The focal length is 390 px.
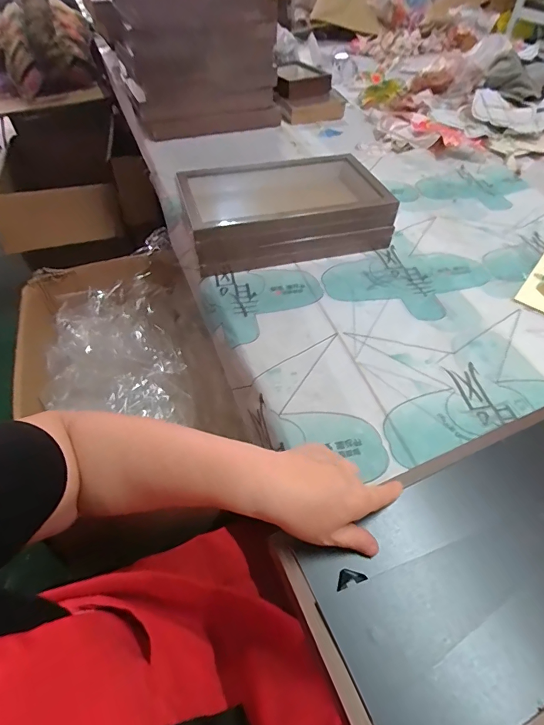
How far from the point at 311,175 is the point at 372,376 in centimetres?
45.9

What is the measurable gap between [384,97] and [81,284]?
3.467 ft

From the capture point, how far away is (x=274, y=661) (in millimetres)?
412

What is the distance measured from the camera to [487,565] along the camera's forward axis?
339mm

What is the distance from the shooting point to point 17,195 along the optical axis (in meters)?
1.44

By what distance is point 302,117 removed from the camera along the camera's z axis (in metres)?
1.12

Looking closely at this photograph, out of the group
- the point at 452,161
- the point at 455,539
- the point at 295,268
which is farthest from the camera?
the point at 452,161

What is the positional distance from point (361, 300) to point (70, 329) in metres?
0.57

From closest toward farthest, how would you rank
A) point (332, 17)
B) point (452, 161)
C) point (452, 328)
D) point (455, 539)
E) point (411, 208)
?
point (455, 539) → point (452, 328) → point (411, 208) → point (452, 161) → point (332, 17)

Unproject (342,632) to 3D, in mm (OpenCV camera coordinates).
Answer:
(55, 211, 308)

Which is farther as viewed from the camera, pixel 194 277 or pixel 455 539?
pixel 194 277

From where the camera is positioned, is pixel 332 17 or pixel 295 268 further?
pixel 332 17

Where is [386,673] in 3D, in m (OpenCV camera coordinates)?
(0.085, 0.230, 0.293)

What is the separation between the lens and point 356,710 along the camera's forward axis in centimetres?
28.0

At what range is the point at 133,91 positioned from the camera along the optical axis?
110.9 cm

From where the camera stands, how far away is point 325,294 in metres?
0.64

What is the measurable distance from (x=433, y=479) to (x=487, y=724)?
0.18 m

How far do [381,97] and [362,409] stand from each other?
1150mm

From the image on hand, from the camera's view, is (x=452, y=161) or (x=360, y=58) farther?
(x=360, y=58)

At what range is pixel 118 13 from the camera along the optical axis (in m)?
0.96

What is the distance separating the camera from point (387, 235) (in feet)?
2.31

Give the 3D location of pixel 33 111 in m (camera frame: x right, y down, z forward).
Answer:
(-0.904, -0.949, 1.495)

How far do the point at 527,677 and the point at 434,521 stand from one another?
119 millimetres
